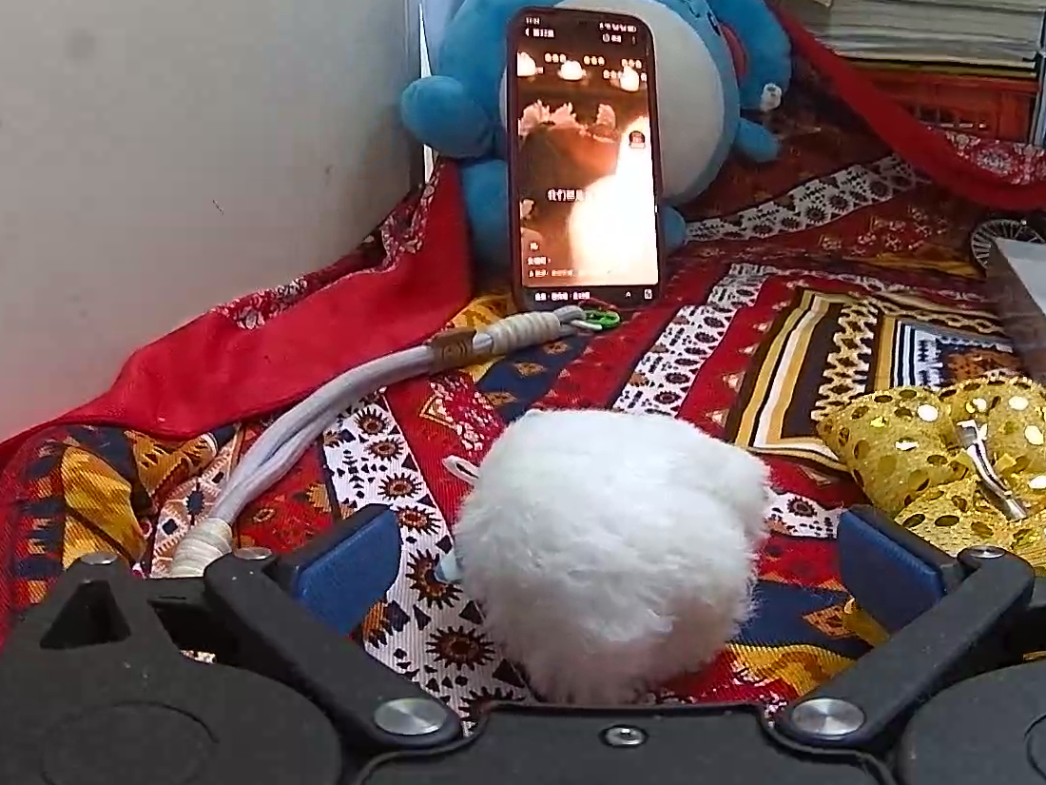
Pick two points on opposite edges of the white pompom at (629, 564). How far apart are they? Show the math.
Physical span ≈ 6.7 cm
Edges: (457, 522), (751, 594)
Apparent span = √((751 − 457)² + (594 − 522)²) = 303 px
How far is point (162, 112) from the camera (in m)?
0.233
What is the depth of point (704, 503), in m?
0.159
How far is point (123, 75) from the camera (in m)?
0.209
